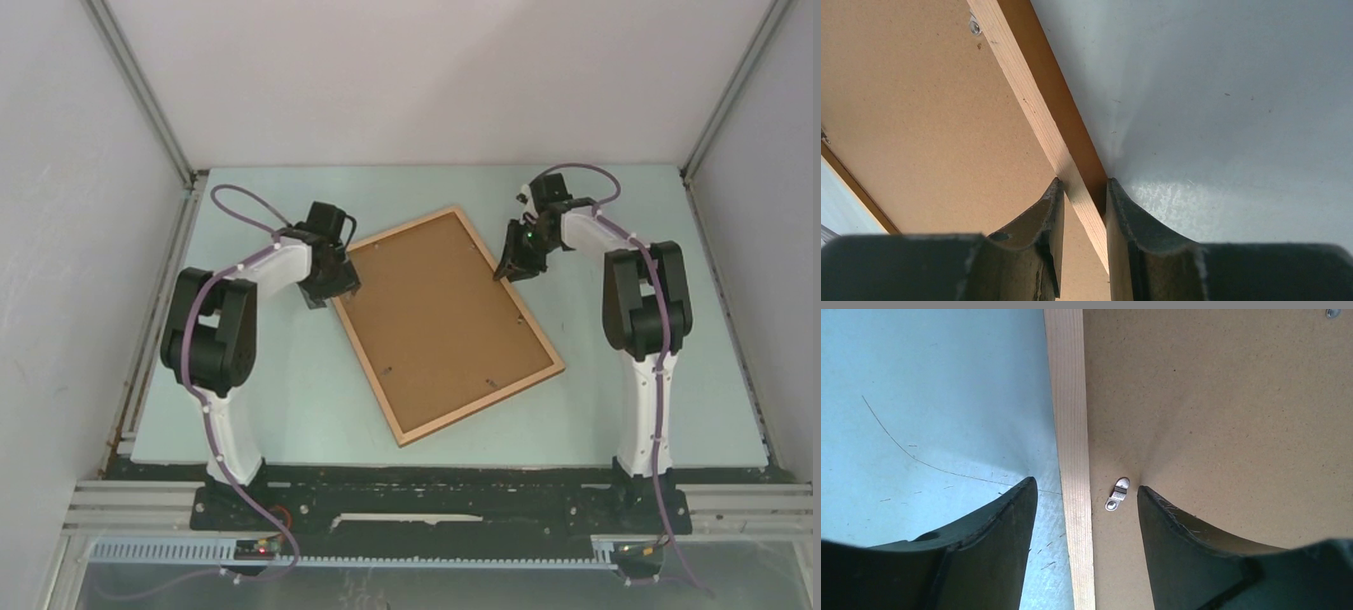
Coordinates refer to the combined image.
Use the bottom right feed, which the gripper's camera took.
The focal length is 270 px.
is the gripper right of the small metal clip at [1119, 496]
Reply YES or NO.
NO
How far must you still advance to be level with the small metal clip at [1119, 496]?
0.2 inches
